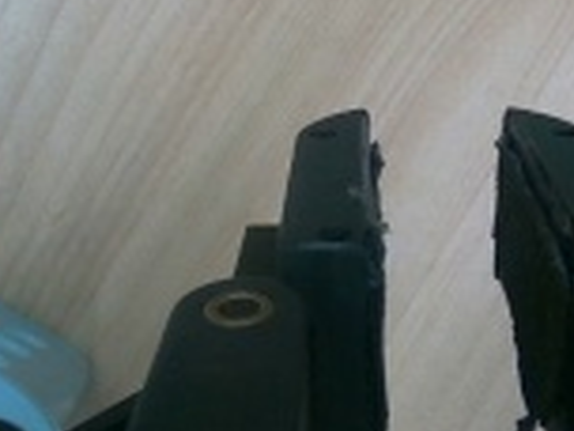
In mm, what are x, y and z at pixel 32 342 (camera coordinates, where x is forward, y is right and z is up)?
(167, -49, -25)

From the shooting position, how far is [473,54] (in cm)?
19.5

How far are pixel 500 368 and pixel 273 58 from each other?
0.300ft

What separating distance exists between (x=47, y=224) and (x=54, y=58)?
3.8 centimetres

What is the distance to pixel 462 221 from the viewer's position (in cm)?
19.4

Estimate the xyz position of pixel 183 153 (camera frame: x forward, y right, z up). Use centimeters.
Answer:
(19.2, -2.3, 1.4)

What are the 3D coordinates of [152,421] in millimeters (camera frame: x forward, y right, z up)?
(65, -10, -16)

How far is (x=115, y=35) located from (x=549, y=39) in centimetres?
10.4

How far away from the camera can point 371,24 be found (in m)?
0.19

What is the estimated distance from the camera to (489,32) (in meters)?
0.20

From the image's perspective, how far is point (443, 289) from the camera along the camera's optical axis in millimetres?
194

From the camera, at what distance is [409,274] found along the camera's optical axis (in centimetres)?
19.3

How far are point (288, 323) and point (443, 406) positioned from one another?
5.03 inches

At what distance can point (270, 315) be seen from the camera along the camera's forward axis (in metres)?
0.08

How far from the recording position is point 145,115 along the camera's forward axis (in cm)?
19.2

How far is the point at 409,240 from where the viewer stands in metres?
0.19

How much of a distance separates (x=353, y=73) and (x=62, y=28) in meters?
0.07
